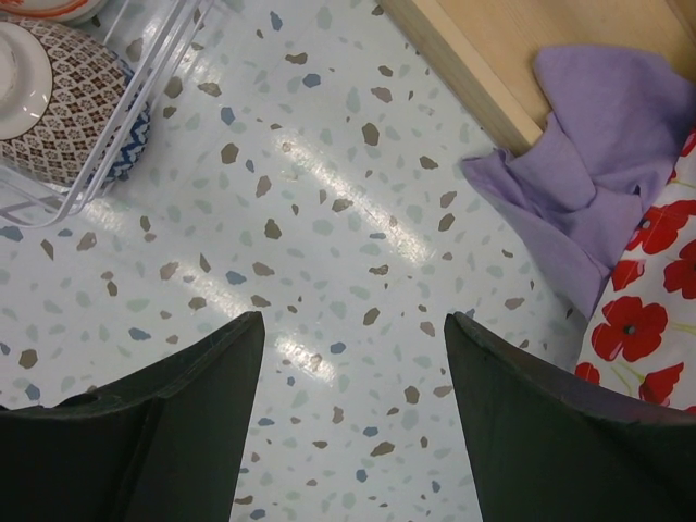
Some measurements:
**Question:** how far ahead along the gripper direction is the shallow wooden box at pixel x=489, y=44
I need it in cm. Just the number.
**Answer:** 33.4

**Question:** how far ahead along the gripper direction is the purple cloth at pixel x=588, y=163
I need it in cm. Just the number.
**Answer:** 26.3

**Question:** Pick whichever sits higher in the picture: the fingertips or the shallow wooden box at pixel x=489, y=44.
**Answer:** the shallow wooden box at pixel x=489, y=44

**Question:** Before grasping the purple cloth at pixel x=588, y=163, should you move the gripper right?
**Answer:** yes

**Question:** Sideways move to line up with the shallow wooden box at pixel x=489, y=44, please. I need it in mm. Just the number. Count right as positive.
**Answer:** +126

